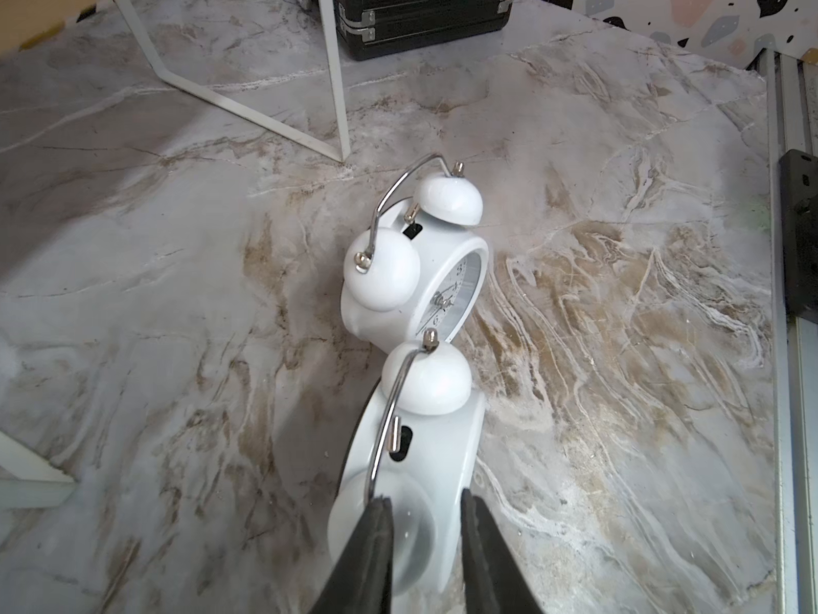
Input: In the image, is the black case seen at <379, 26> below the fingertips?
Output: No.
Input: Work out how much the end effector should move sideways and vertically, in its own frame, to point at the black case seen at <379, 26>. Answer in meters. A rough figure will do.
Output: Move 0.05 m to the left and 0.18 m up.
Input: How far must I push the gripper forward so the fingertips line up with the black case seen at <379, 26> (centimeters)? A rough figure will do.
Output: 37 cm in the pointing direction.
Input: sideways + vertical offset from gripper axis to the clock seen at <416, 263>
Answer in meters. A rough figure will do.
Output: To center the clock seen at <416, 263> on the tool axis, the gripper moves 0.01 m to the left and 0.04 m up.
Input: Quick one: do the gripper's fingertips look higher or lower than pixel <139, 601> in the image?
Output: The gripper's fingertips are higher in the image.
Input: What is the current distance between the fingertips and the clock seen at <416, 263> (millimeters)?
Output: The gap is 92 mm.
